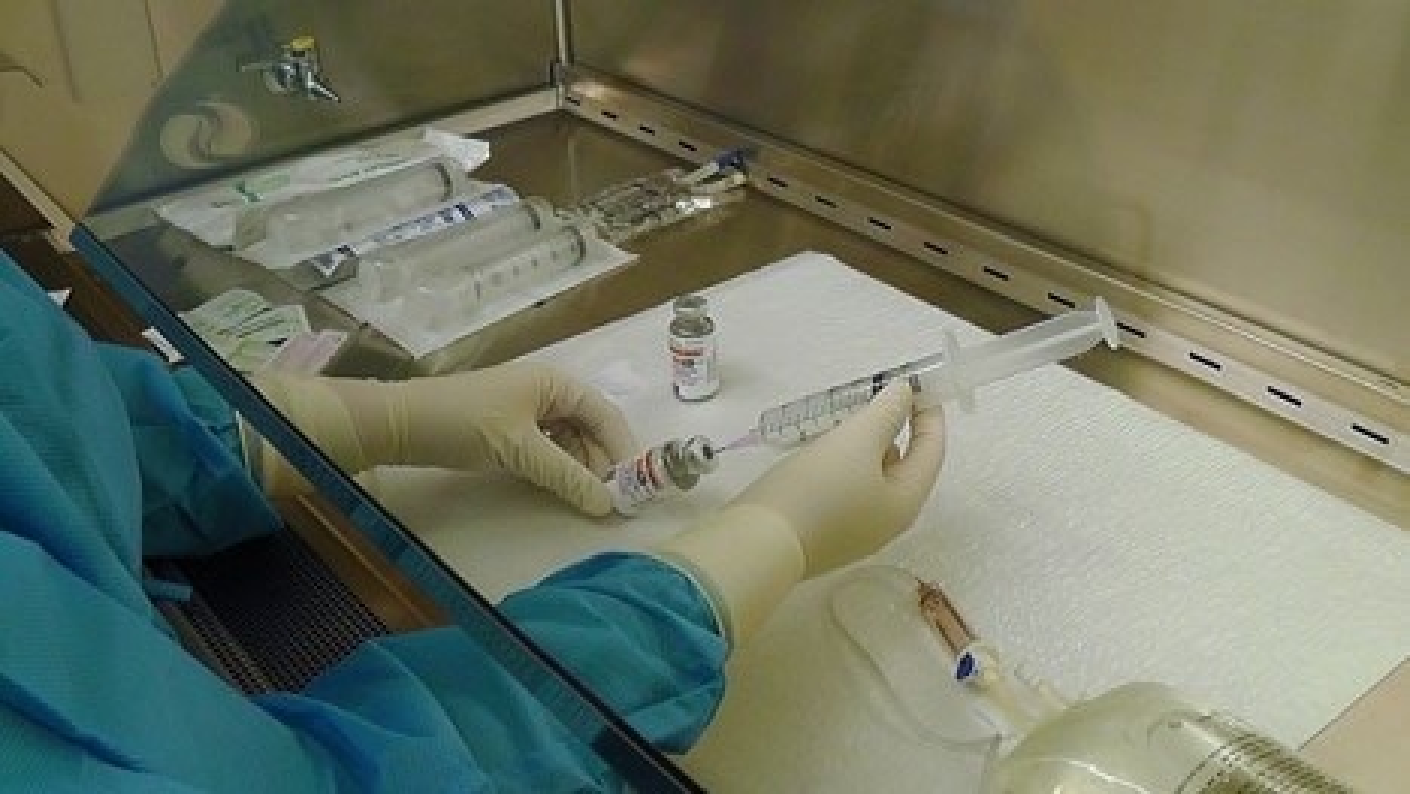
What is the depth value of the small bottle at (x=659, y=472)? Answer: Roughly 101 centimeters
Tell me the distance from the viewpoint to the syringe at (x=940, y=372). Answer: Roughly 102 centimeters
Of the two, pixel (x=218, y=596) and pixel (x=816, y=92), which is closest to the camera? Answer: Pixel (x=218, y=596)
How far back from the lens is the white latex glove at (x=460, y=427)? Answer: Roughly 105 centimeters
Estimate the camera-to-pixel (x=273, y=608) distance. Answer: Roughly 106 centimeters
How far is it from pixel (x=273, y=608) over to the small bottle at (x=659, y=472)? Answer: Roughly 21 centimeters
